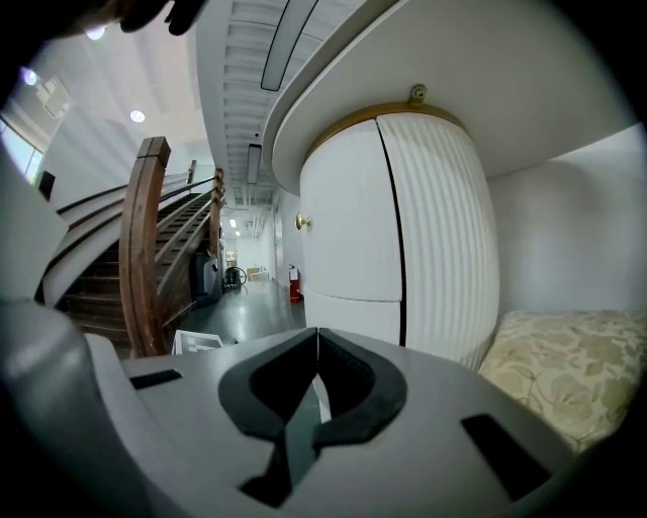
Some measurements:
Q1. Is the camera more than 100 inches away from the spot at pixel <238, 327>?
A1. No.

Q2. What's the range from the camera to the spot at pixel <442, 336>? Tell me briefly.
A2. 5.1 inches or so.

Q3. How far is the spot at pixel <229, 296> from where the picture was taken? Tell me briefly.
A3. Approximately 86.4 inches.

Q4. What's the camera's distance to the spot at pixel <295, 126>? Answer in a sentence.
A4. I'd say 7.6 inches.

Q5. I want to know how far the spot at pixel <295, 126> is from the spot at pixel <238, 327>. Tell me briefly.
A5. Around 55.6 inches, point to point.

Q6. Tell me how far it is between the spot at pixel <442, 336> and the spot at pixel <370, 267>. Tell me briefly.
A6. Straight line: 4.5 inches.

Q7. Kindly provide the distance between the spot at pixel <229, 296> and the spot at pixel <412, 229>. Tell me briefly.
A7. Close to 105.8 inches.

